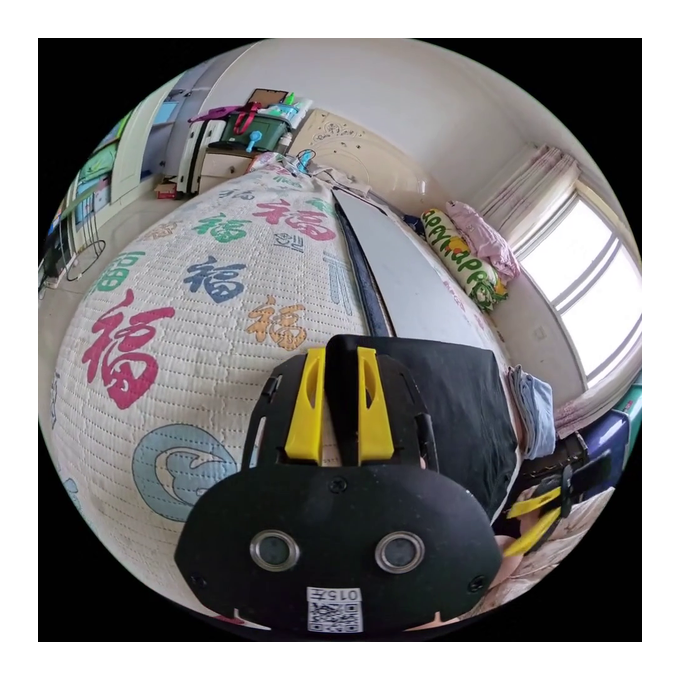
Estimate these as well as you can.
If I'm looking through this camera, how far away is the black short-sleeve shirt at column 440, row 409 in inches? about 13.1 inches
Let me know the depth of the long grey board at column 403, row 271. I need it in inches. about 26.9 inches
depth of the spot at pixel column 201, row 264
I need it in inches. about 10.7 inches
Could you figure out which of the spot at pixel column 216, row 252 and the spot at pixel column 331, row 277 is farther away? the spot at pixel column 331, row 277
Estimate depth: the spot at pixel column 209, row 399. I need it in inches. about 7.4 inches
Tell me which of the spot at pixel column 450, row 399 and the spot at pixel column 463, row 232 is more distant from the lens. the spot at pixel column 463, row 232
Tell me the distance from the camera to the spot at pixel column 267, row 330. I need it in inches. about 10.8 inches
